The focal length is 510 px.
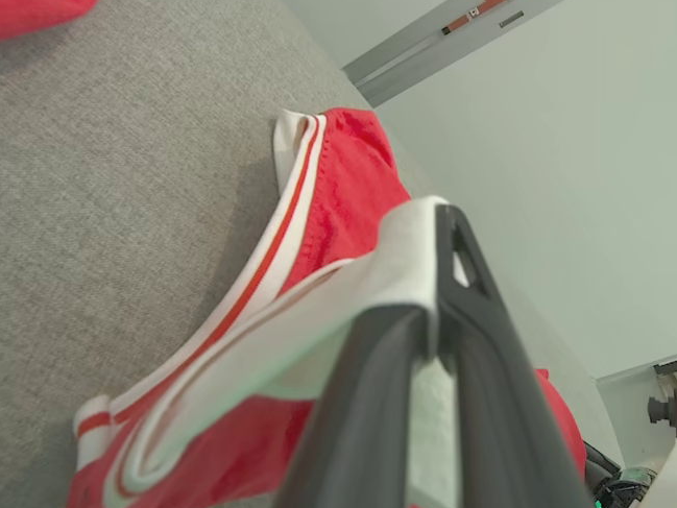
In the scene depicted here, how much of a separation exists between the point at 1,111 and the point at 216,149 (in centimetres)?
8.6

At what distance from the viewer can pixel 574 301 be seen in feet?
3.356

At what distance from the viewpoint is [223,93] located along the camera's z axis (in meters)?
0.260

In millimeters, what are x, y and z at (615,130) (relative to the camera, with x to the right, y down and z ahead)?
(429, -188, 727)

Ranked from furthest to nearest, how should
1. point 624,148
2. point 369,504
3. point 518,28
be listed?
point 624,148 → point 518,28 → point 369,504

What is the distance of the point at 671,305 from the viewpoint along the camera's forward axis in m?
1.003

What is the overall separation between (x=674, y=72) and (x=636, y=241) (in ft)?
1.126

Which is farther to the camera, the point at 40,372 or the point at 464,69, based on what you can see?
the point at 464,69

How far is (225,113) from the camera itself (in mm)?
255

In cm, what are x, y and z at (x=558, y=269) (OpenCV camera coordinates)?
(42.8, 3.3, 95.9)

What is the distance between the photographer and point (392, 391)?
0.067 metres

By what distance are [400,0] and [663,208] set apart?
58.3 cm

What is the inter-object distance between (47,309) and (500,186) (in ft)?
2.516

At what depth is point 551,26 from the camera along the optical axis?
2.070 feet

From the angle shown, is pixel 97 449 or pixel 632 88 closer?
pixel 97 449

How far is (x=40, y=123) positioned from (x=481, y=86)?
64.0 centimetres

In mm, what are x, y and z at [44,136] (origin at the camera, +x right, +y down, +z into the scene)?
(-97, -40, 180)

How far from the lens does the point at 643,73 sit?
658mm

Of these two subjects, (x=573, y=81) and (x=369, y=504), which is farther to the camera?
(x=573, y=81)

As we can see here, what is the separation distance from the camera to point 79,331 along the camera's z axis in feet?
0.559

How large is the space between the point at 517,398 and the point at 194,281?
0.163 m

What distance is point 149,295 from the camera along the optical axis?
0.629 ft

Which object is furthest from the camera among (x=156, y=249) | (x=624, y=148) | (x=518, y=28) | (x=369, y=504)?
(x=624, y=148)
